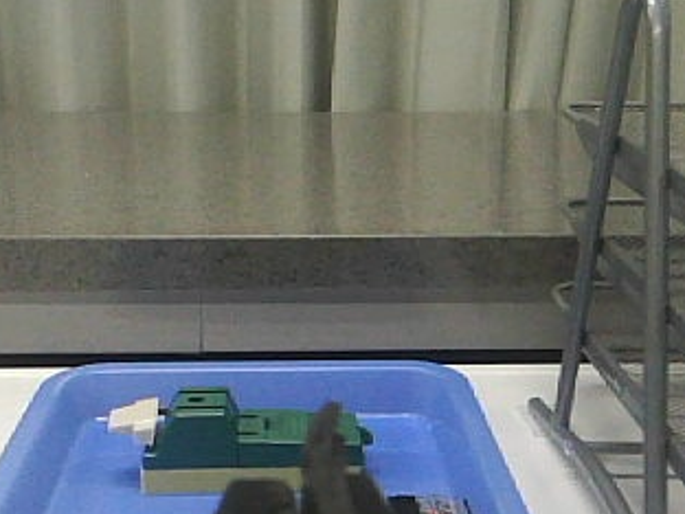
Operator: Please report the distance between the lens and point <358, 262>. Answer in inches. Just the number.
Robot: 29.5
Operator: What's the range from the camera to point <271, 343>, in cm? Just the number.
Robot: 76.9
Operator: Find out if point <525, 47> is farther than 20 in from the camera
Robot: yep
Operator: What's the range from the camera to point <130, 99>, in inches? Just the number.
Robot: 51.4
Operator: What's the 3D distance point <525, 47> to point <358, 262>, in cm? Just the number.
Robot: 62.7
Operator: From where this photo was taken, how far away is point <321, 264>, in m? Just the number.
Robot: 0.750
